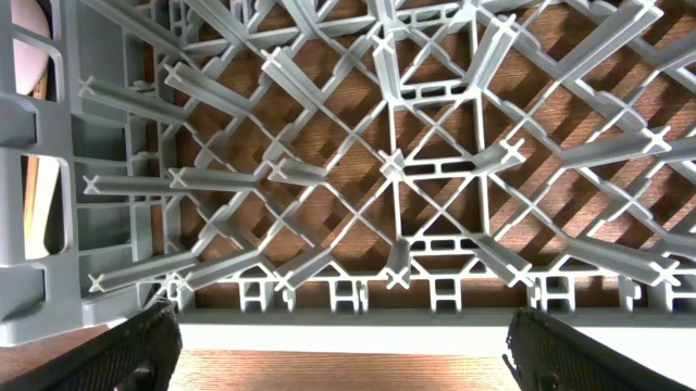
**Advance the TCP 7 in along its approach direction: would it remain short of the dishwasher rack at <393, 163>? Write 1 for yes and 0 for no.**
0

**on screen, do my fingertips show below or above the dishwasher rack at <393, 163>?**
below

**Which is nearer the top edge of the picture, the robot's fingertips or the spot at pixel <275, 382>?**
the robot's fingertips

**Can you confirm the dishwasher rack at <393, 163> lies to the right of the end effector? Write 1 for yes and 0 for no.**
1

